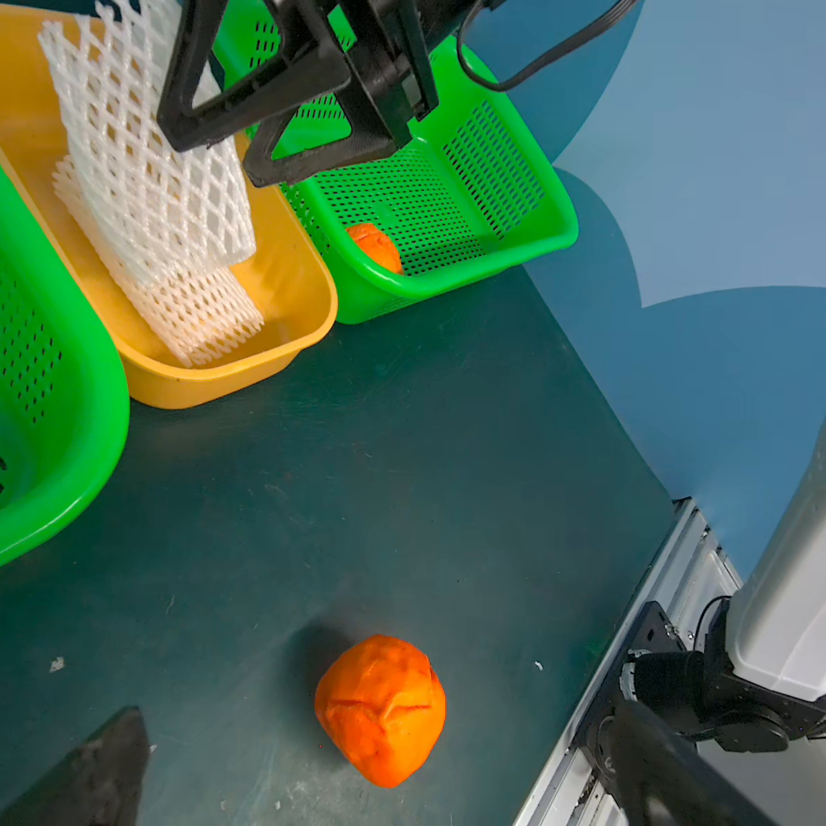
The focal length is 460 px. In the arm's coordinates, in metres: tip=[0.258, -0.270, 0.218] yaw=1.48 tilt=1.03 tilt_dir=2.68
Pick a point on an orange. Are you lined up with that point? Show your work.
Orange: at (377, 692)
Spot straight below the gripper: (186, 690)
Error right in the picture: about 0.089 m
Error up in the picture: about -0.001 m
Picture right, in the arm's axes = (cos(yaw), sin(yaw)) = (cos(1.48), sin(1.48)) = (0.091, 0.996)
Picture up, in the arm's axes = (-sin(yaw), cos(yaw)) = (-0.996, 0.091)
Move = error right * picture right + error up * picture up = 0.089 * (0.091, 0.996) + (-0.001) * (-0.996, 0.091) = (0.009, 0.089) m
New position = tip + move = (0.258, -0.270) + (0.009, 0.089) = (0.267, -0.181) m
Distance to move = sqrt(0.009^2 + 0.089^2) = 0.089 m
Lined up (within 0.02 m)? 0.089 >= 0.02, so no
